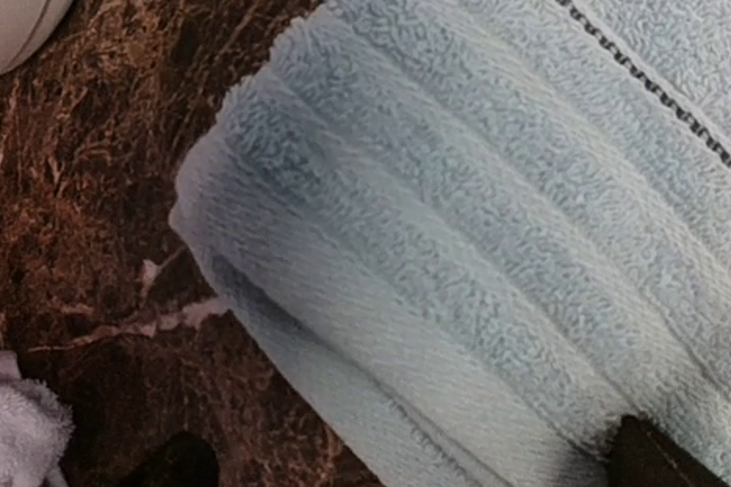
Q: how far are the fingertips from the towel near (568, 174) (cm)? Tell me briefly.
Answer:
It's 6 cm.
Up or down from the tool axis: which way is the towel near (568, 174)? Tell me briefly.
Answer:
It's up.
